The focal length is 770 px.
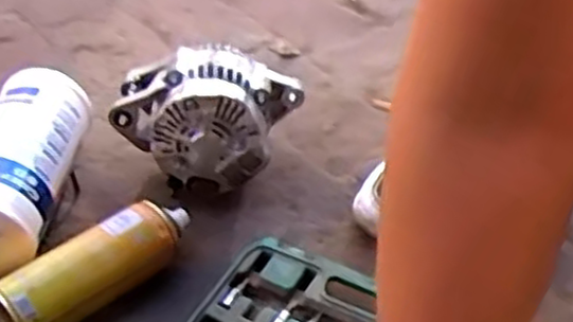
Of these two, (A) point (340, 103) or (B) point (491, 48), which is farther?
(A) point (340, 103)

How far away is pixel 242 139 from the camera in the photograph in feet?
2.422

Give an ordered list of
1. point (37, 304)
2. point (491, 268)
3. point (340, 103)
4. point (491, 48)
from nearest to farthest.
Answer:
point (491, 48)
point (491, 268)
point (37, 304)
point (340, 103)

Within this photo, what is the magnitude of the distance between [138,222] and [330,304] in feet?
0.602

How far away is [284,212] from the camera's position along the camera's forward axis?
2.551ft

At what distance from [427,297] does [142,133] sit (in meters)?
0.480

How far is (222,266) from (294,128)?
210mm

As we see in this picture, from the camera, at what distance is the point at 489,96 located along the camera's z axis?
0.297 metres

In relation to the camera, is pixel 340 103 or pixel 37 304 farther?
pixel 340 103

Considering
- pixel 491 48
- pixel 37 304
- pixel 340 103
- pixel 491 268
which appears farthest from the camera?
pixel 340 103

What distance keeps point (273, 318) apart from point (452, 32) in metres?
0.412

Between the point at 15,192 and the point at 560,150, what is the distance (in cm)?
50.2

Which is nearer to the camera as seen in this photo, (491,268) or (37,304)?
(491,268)

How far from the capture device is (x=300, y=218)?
773 millimetres

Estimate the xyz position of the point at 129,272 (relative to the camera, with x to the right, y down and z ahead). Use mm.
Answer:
(-135, 96, 656)

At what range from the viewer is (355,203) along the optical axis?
750 millimetres

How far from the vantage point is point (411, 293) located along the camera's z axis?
13.17 inches

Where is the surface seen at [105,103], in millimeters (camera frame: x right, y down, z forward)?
(-213, -67, 908)

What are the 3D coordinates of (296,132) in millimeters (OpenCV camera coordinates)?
(10, -30, 864)

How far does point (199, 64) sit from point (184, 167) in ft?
0.332

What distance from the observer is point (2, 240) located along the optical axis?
2.126 feet

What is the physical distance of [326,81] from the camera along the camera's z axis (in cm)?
93.2

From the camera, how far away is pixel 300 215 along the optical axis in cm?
77.6
